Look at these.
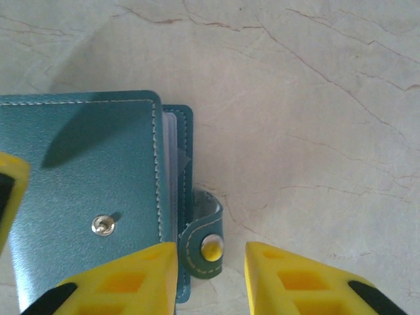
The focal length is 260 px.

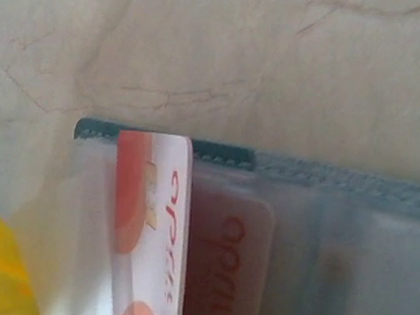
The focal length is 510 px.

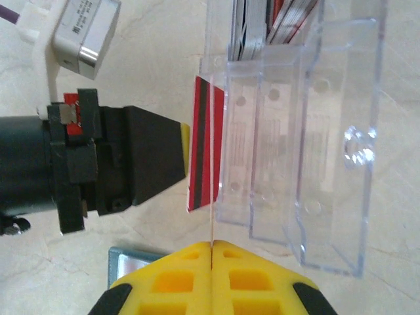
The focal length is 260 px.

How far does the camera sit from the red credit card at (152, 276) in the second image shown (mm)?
98 millimeters.

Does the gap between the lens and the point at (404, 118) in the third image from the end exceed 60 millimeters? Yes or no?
Yes.

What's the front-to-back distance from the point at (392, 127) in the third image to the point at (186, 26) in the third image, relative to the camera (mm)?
45 millimeters.

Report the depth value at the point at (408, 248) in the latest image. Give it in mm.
176 millimeters.

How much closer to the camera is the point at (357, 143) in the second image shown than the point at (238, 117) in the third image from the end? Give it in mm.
41 millimeters.

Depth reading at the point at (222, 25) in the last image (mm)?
213 millimeters.

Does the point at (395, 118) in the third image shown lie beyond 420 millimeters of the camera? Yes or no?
No.

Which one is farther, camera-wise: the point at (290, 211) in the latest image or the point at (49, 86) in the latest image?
The point at (290, 211) in the latest image.

